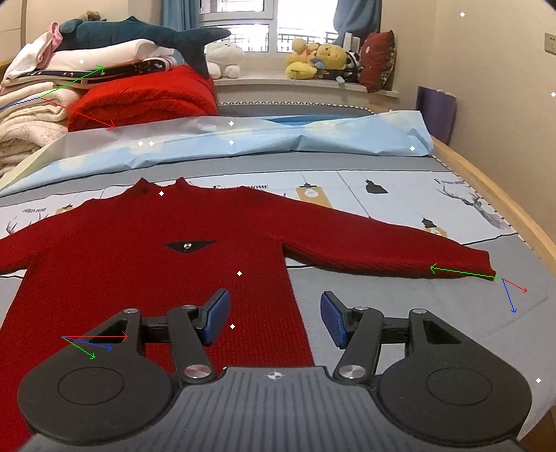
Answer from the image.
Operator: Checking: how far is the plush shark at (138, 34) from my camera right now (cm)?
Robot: around 70.8 cm
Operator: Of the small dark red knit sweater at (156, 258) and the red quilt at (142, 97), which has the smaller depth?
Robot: the small dark red knit sweater
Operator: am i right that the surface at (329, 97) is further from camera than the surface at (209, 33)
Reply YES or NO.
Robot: YES
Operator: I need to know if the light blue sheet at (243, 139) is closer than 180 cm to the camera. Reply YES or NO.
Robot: YES
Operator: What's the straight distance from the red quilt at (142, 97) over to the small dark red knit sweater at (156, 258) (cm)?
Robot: around 60.2 cm
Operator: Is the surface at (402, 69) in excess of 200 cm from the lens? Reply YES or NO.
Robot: NO
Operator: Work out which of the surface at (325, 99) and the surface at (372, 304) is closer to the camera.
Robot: the surface at (372, 304)
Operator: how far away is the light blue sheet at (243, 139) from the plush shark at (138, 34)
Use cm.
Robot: around 66.0 cm
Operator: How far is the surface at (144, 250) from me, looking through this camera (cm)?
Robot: around 38.2 cm
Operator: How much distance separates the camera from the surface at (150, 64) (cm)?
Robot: around 72.5 cm
